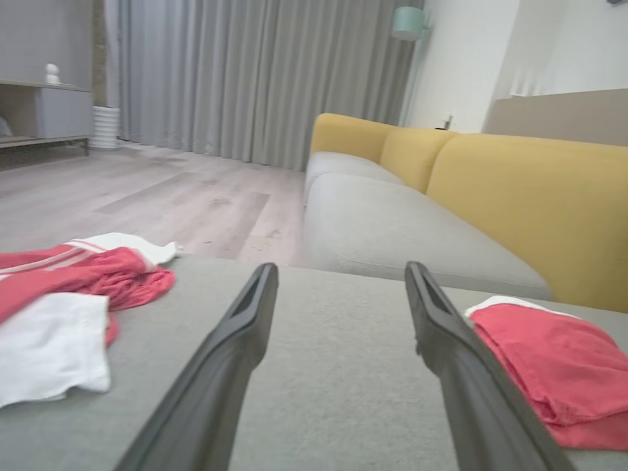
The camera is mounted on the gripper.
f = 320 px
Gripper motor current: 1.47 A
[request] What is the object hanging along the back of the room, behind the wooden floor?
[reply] It is a long grey curtain.
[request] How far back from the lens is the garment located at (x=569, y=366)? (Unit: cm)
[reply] 25 centimetres
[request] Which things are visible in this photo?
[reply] Sofa, curtain, lamp, cabinet, clothing, gripper fingers
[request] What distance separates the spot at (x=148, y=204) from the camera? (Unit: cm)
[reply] 182 centimetres
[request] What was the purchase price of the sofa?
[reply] The photo cannot tell.
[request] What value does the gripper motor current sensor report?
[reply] 1.47 A
